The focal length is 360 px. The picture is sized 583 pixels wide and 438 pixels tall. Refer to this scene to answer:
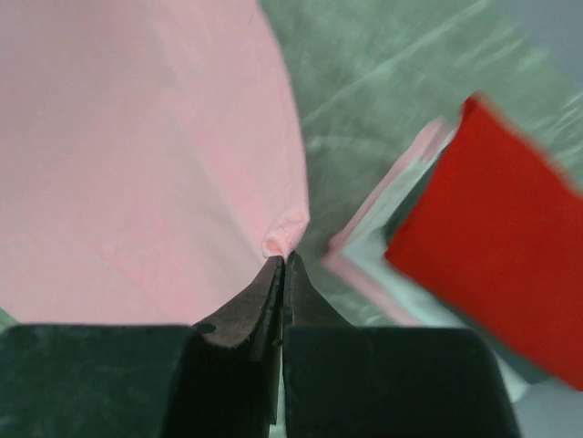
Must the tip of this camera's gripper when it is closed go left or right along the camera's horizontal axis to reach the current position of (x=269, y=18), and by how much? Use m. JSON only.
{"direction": "left", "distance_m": 0.028}

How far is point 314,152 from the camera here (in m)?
0.41

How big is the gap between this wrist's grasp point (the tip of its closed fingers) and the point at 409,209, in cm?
25.1

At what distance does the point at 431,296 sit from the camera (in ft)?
1.24

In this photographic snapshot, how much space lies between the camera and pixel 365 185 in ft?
1.36

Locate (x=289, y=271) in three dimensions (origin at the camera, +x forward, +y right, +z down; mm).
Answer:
(119, -3, 18)

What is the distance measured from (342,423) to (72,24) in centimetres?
45.5

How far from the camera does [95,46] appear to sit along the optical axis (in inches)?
14.09

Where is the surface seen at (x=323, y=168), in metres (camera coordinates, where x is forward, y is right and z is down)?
(0.409, 0.028, -0.055)

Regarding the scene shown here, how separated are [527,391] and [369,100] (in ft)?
1.27

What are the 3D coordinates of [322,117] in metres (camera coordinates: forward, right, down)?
(0.407, 0.027, -0.113)

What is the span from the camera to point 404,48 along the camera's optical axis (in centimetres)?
41.2

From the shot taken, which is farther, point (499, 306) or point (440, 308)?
point (440, 308)

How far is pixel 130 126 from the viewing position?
0.34 m

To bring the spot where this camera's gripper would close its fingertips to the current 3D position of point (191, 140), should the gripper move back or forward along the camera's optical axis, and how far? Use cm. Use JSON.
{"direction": "forward", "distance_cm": 19.4}

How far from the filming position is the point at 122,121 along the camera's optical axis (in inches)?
13.59

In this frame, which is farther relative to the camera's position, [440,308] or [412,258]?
[440,308]

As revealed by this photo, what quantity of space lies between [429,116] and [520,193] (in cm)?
13.1

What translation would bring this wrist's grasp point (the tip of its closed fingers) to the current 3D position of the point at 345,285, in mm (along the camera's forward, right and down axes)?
(267, 60, 60)

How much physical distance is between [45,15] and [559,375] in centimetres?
64.0

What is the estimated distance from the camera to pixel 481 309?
34.7cm

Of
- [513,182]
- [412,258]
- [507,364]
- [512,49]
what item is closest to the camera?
[412,258]

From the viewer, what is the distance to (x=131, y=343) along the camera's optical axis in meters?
0.03

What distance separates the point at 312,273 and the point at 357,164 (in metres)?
0.14

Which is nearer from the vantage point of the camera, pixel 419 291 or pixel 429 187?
pixel 429 187

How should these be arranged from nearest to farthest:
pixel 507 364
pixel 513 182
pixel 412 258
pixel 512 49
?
pixel 412 258 < pixel 513 182 < pixel 507 364 < pixel 512 49

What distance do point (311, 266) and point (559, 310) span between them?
25.8 centimetres
